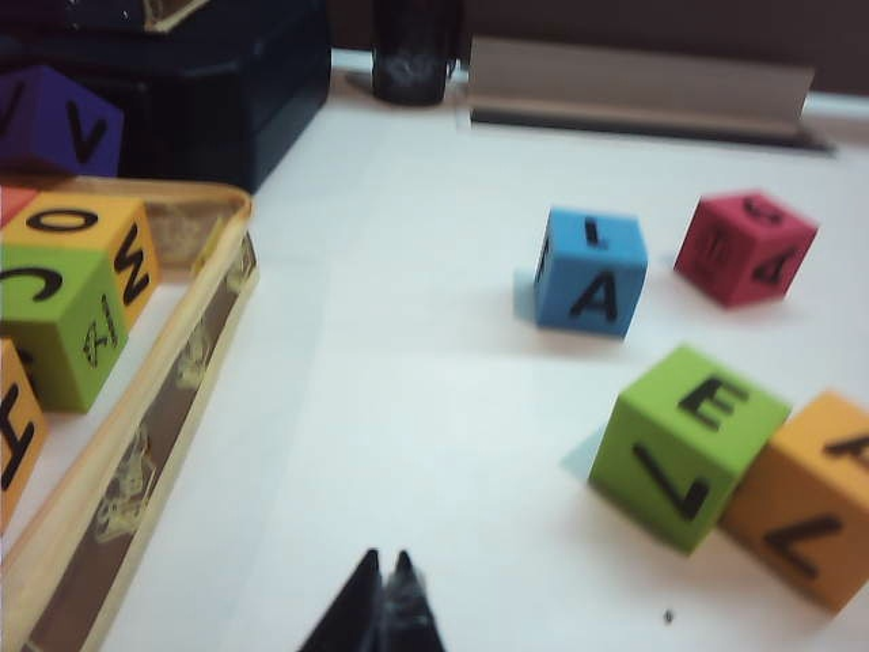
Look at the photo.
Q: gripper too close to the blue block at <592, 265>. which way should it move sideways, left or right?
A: left
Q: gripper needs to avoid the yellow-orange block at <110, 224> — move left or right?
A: right
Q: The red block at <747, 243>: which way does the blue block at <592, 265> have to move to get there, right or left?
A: right
